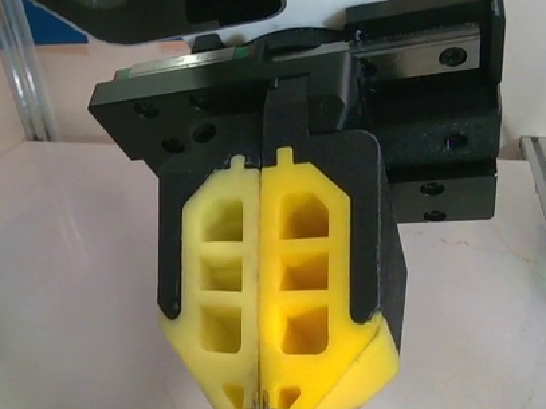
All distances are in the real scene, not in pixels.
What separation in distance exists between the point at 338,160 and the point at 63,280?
0.411m

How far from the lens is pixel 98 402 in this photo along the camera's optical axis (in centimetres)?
33.2

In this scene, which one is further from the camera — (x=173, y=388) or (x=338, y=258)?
(x=173, y=388)

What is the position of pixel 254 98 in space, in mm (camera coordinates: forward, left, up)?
(128, 5, 25)

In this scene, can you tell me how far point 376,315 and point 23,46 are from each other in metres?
0.847

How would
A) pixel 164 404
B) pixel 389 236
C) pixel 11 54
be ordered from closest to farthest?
pixel 389 236
pixel 164 404
pixel 11 54

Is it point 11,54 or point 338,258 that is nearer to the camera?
point 338,258

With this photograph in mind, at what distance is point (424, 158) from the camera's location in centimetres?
14.3

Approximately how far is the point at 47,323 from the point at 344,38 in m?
0.366

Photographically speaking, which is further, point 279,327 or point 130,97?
point 130,97

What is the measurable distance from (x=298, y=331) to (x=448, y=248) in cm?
38.4

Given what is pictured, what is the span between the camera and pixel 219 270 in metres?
0.117

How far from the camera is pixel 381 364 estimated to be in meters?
0.106

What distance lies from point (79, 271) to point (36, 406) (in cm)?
15.9

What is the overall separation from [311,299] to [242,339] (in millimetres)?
17

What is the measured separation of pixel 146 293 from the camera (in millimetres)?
438

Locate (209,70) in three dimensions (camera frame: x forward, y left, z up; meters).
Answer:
(0.130, 0.015, 0.032)

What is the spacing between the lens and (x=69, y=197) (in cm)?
61.4

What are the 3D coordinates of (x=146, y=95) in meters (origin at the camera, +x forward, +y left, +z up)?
(0.132, 0.031, 0.027)

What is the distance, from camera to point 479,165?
0.472 ft

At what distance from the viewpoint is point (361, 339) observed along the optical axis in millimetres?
101

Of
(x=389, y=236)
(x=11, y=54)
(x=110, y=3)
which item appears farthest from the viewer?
(x=11, y=54)

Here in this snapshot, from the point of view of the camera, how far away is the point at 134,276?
18.07 inches
